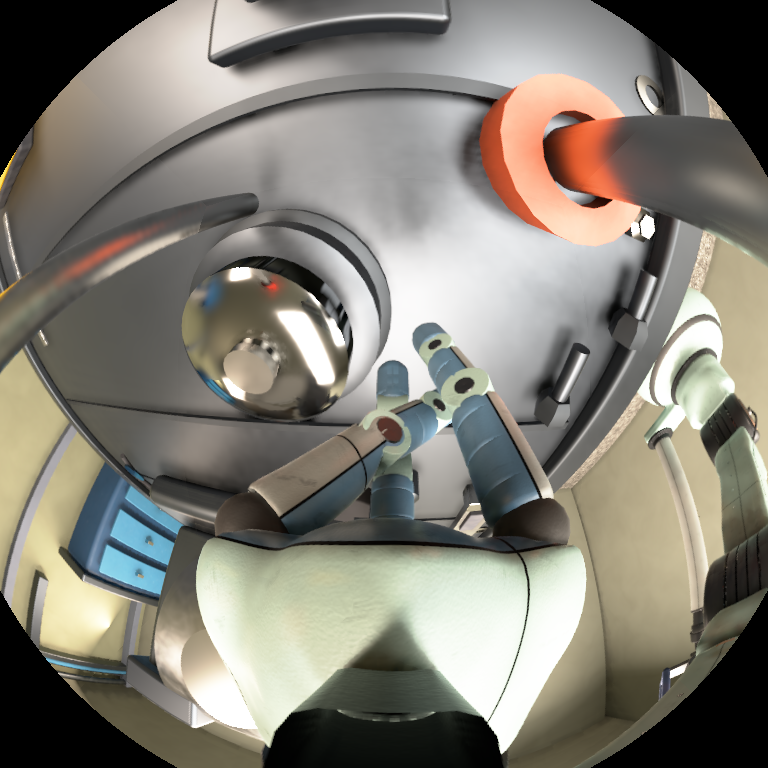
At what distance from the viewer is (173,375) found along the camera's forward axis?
1.074ft

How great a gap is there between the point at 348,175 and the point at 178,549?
1.058m

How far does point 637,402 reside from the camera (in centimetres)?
149.1

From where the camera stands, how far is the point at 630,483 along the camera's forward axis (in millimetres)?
1534

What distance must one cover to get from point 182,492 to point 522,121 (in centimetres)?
95.8

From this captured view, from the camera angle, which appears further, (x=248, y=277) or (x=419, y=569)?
(x=248, y=277)

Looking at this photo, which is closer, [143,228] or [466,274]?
[143,228]

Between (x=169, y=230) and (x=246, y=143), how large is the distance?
0.517 ft

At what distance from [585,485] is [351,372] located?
10.721 feet

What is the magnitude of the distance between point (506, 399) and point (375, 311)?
0.231 metres

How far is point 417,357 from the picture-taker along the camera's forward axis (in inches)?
11.66

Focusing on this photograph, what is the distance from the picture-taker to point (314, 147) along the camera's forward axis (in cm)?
15.1

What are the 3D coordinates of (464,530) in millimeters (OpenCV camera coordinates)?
(226, 412, 637)

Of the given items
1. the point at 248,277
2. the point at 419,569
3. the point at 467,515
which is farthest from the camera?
the point at 467,515

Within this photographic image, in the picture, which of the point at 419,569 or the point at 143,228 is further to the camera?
the point at 143,228

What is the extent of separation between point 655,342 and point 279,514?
42.6cm

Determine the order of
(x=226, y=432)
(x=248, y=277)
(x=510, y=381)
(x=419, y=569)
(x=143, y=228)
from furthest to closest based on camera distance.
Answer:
(x=226, y=432)
(x=510, y=381)
(x=248, y=277)
(x=143, y=228)
(x=419, y=569)

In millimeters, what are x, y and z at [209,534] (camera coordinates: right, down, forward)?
(-581, 501, 638)

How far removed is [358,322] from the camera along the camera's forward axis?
0.700 ft

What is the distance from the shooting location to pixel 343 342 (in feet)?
0.608

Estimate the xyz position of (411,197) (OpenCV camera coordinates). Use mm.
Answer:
(23, -158, 183)

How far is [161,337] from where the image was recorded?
0.279m

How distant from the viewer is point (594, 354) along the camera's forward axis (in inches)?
10.87
